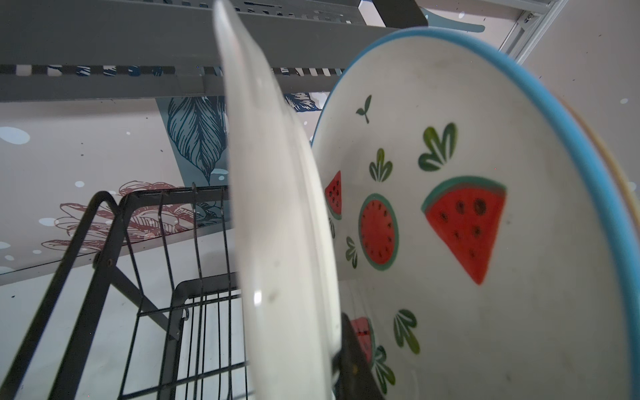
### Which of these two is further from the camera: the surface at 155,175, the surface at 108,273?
surface at 155,175

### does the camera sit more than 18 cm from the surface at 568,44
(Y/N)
Y.

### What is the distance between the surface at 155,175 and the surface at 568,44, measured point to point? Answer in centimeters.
75.0

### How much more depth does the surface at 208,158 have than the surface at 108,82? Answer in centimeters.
24.5

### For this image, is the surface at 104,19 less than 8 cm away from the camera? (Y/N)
N.

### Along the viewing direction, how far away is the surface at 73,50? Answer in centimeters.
12.1

